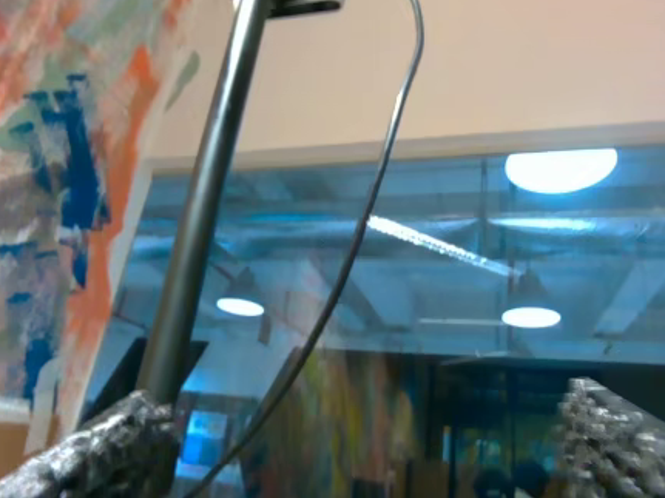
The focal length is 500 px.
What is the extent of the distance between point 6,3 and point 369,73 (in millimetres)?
821

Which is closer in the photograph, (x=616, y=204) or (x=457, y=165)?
(x=457, y=165)

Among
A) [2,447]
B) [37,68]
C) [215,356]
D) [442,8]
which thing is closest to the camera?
[2,447]

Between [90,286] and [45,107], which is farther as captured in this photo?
[90,286]

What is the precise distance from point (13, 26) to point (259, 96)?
0.58 metres

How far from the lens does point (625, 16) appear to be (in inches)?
43.74

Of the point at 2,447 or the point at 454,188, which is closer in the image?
the point at 2,447

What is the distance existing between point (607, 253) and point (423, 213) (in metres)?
0.53

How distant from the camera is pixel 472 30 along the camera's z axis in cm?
121.8

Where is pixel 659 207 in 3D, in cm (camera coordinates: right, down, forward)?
(87.3, -11.1, 130.2)

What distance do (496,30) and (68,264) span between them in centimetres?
118.4

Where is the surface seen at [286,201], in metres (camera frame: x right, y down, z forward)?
(-0.144, -0.150, 1.577)

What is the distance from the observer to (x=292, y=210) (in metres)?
1.56

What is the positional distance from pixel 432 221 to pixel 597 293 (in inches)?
19.69

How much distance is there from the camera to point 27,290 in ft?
3.67

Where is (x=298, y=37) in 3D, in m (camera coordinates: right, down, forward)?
(-0.095, -0.597, 1.411)

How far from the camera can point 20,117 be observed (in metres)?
1.10

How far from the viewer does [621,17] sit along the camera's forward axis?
1112 mm

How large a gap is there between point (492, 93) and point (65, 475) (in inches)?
47.78

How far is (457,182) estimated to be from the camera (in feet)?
4.75

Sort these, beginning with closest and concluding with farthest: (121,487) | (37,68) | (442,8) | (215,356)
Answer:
1. (121,487)
2. (37,68)
3. (442,8)
4. (215,356)

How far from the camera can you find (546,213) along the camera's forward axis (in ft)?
4.55

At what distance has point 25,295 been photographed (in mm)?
1113
